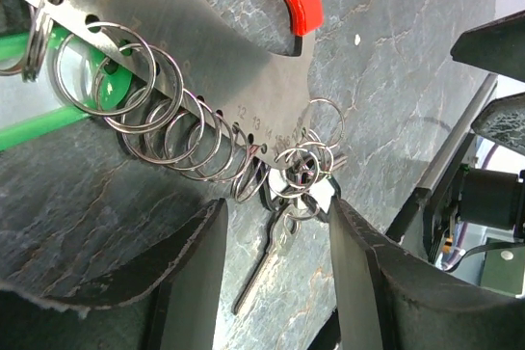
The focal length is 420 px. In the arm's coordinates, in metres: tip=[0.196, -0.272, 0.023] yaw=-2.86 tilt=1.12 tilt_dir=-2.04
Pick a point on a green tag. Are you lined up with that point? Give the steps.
Green tag: at (21, 110)
Going straight down, the gripper lands at: (235, 201)
Error right in the image ≈ -0.076 m
Error up in the image ≈ 0.039 m
Image right, in the arm's axes = (cos(yaw), sin(yaw)) = (cos(-2.86), sin(-2.86)) = (-0.961, -0.278)
Image up, in the arm's axes = (-sin(yaw), cos(yaw)) = (0.278, -0.961)
Move = error right × image right + error up × image up = -0.076 × (-0.961, -0.278) + 0.039 × (0.278, -0.961) = (0.084, -0.016) m
New position = tip + move = (0.196, -0.272) + (0.084, -0.016) = (0.280, -0.288) m
Distance to move = √(0.084² + (-0.016)²) = 0.086 m
Lined up (within 0.02 m)? 0.086 ≥ 0.02, so no
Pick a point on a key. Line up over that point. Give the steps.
Key: at (282, 228)
Going straight down, the gripper lands at: (235, 201)
Error right in the image ≈ 0.032 m
Error up in the image ≈ -0.021 m
Image right, in the arm's axes = (cos(yaw), sin(yaw)) = (cos(-2.86), sin(-2.86)) = (-0.961, -0.278)
Image up, in the arm's axes = (-sin(yaw), cos(yaw)) = (0.278, -0.961)
Move = error right × image right + error up × image up = 0.032 × (-0.961, -0.278) + (-0.021) × (0.278, -0.961) = (-0.037, 0.011) m
New position = tip + move = (0.196, -0.272) + (-0.037, 0.011) = (0.159, -0.261) m
Distance to move = √((-0.037)² + 0.011²) = 0.039 m
Lined up before the move (within 0.02 m)? 0.039 ≥ 0.02, so no
